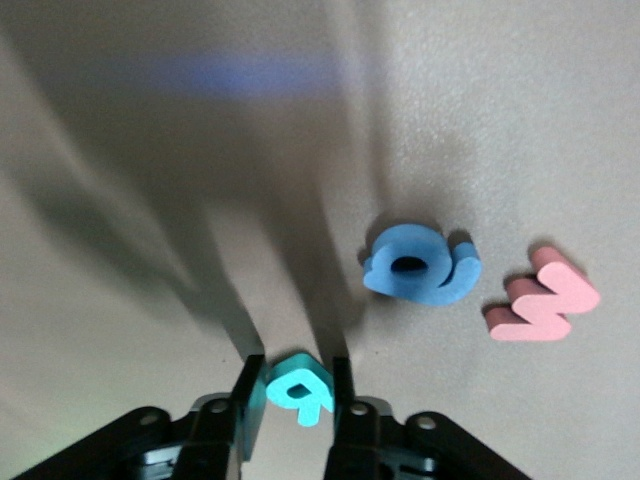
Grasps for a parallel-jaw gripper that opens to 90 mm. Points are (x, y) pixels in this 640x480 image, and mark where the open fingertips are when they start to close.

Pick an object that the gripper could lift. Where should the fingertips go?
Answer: [[386, 310], [460, 202]]

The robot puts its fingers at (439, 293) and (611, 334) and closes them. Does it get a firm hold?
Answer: No

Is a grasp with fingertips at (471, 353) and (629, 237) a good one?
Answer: Yes

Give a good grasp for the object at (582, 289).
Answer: [[492, 279], [584, 319]]

